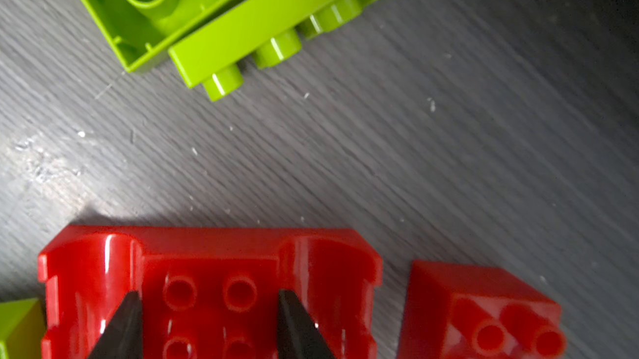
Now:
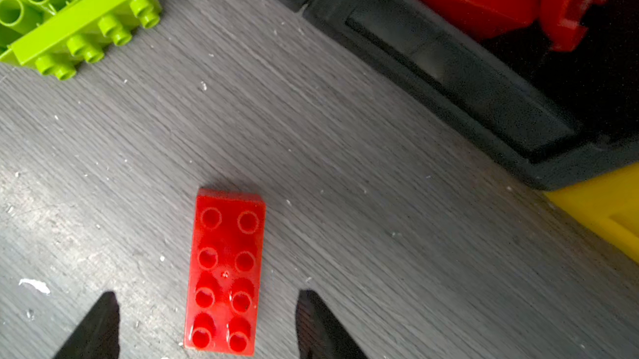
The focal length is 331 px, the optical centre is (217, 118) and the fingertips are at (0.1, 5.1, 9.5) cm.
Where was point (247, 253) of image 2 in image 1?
out of view
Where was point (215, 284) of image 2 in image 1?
out of view
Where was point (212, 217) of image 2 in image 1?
[491, 336]
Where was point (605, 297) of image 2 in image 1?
out of view
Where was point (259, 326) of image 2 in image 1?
out of view
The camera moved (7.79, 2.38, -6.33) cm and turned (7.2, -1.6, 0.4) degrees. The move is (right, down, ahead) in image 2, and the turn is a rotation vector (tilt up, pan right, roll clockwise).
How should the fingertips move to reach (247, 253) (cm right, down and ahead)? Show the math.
Same point in image 1: out of view, so can't triangulate
Estimated depth ≈ 14.2 cm
Right of the camera ≈ 1.3 cm
Down from the camera ≈ 5.4 cm
Offset = (right, down, depth) − fingertips = (1.3, 5.4, 14.2) − (0.1, 5.1, 9.5) = (1.2, 0.3, 4.7) cm
Between the fingers? no
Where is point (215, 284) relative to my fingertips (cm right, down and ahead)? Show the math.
Same point in image 1: out of view, so can't triangulate
Estimated depth ≈ 14.4 cm
Right of the camera ≈ -0.1 cm
Down from the camera ≈ 6.8 cm
Offset = (right, down, depth) − fingertips = (-0.1, 6.8, 14.4) − (0.1, 5.1, 9.5) = (-0.2, 1.7, 4.9) cm
Between the fingers? no
